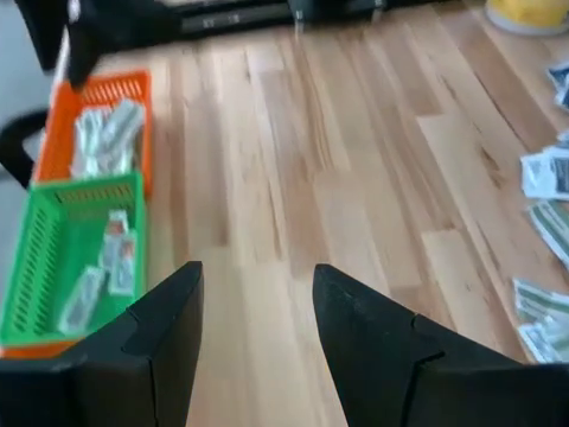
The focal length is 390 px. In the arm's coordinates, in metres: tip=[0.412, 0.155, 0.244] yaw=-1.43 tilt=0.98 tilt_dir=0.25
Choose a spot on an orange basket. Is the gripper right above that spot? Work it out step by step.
Orange basket: pixel (109, 88)
Where the gripper would land: (298, 413)
Offset right in the picture ≈ -0.180 m
Offset up in the picture ≈ 0.335 m
Picture right, in the arm's axes = (cos(yaw), sin(yaw)) = (cos(-1.43), sin(-1.43)) = (0.140, -0.990)
Picture up, in the arm's axes = (-sin(yaw), cos(yaw)) = (0.990, 0.140)
Move = offset right · picture right + offset up · picture up = -0.180 · (0.140, -0.990) + 0.335 · (0.990, 0.140) = (0.306, 0.225) m
Goal = tip + move = (0.412, 0.155) + (0.306, 0.225) = (0.718, 0.380) m
Distance to move = √(0.306² + 0.225²) = 0.380 m
Lined up (within 0.02 m)? 0.380 ≥ 0.02, so no
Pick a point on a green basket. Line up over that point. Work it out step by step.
Green basket: pixel (68, 209)
Where the gripper would land: (298, 413)
Offset right in the picture ≈ -0.211 m
Offset up in the picture ≈ 0.185 m
Picture right, in the arm's axes = (cos(yaw), sin(yaw)) = (cos(-1.43), sin(-1.43)) = (0.140, -0.990)
Picture up, in the arm's axes = (-sin(yaw), cos(yaw)) = (0.990, 0.140)
Move = offset right · picture right + offset up · picture up = -0.211 · (0.140, -0.990) + 0.185 · (0.990, 0.140) = (0.154, 0.235) m
Goal = tip + move = (0.412, 0.155) + (0.154, 0.235) = (0.566, 0.390) m
Distance to move = √(0.154² + 0.235²) = 0.281 m
Lined up before moving (within 0.02 m)? 0.281 ≥ 0.02, so no
